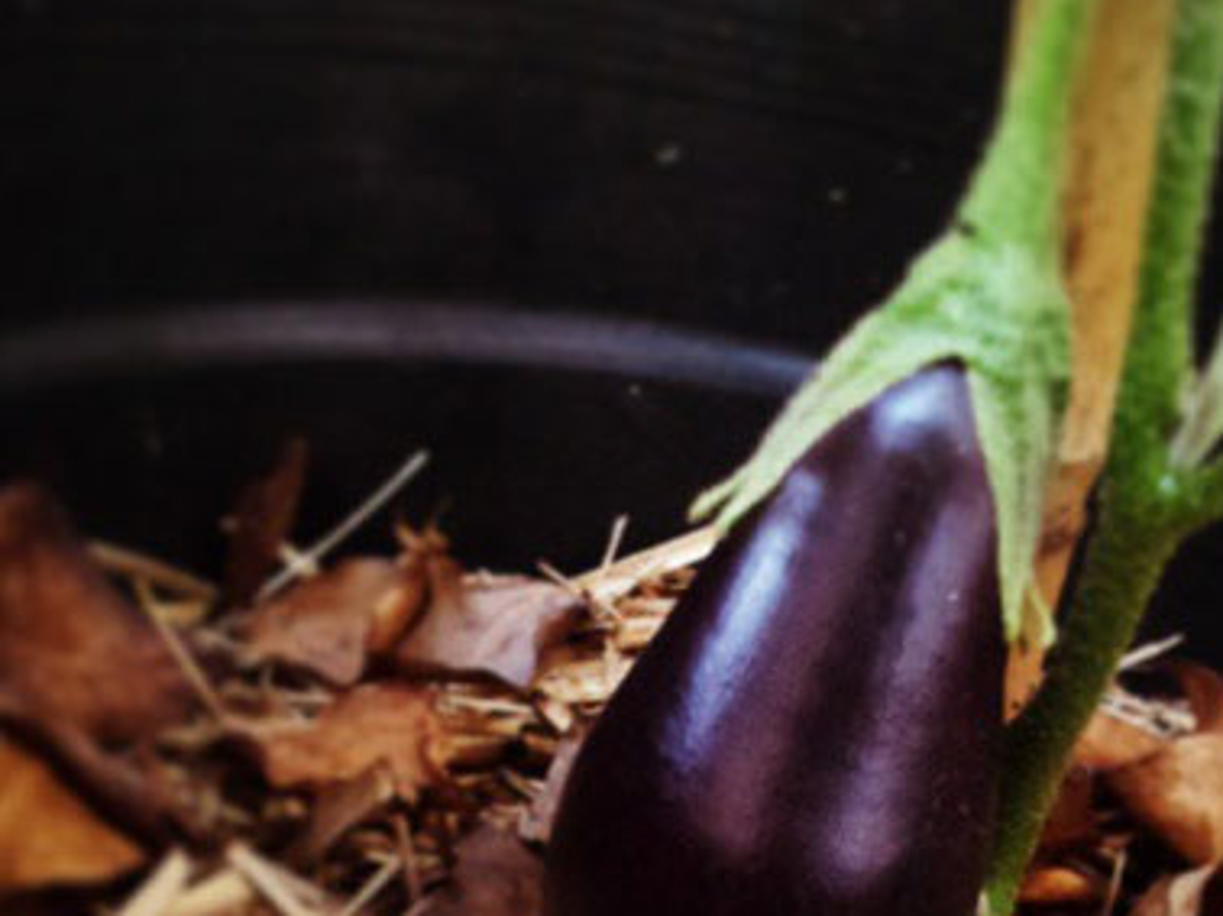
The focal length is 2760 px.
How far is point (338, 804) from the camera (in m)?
0.427
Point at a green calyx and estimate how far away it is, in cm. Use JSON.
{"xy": [985, 267], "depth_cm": 38.7}
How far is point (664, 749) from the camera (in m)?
0.409
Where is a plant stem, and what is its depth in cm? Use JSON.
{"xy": [1027, 801], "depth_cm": 43.1}
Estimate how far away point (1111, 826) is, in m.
0.458
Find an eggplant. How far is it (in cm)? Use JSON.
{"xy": [784, 826], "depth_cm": 40.4}
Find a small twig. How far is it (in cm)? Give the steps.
Location: (344, 529)
Edges: (257, 600), (425, 454)
Size in pixels = √((425 − 257)² + (600 − 454)²) = 223 px
True size ≈ 3.6 cm
Distance = focal length × true size / size in pixels = 2760 × 3.6 / 223 = 44.6 cm
